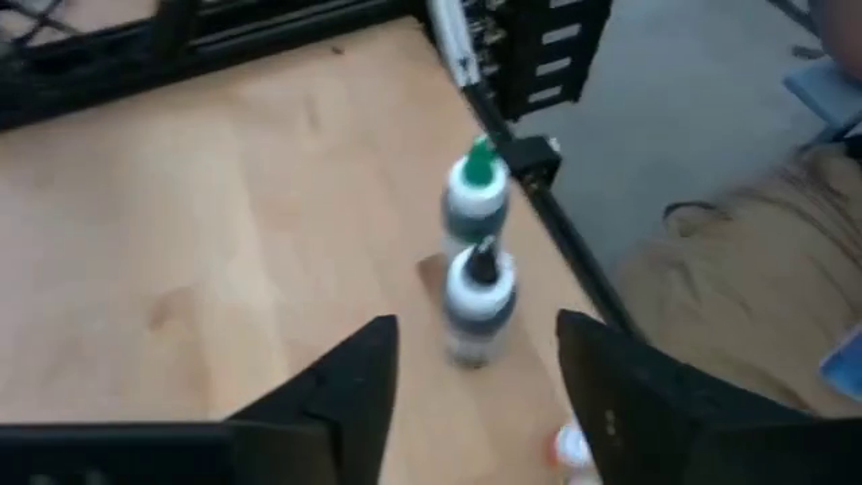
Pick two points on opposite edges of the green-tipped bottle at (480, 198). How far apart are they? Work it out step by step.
True size ≈ 2.9 cm
Edge pixels: (443, 198), (507, 198)
Size in the image = 507 - 443 = 64 px
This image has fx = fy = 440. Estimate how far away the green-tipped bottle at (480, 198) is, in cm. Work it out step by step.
Distance = focal length × true size / size in the image = 440 × 2.9 / 64 = 19.9 cm
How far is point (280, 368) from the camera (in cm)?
26.1
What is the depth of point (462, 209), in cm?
19.8
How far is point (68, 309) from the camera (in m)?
0.286
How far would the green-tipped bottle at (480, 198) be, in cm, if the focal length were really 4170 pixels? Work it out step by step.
Distance = focal length × true size / size in the image = 4170 × 2.9 / 64 = 189.0 cm
